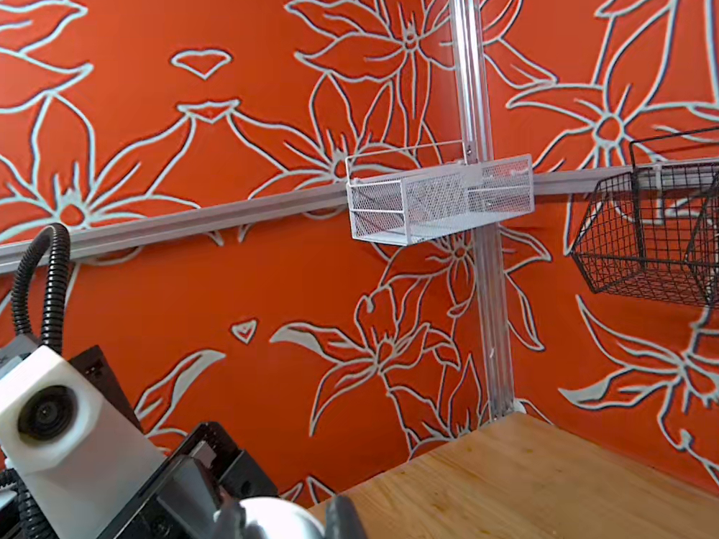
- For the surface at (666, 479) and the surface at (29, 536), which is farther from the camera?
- The surface at (666, 479)
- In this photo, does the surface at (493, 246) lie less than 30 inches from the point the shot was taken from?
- No
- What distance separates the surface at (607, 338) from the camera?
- 32.3 inches
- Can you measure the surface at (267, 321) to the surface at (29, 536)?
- 21.6 inches
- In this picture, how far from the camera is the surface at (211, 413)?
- 27.5 inches
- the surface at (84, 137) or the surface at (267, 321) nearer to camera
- The surface at (84, 137)
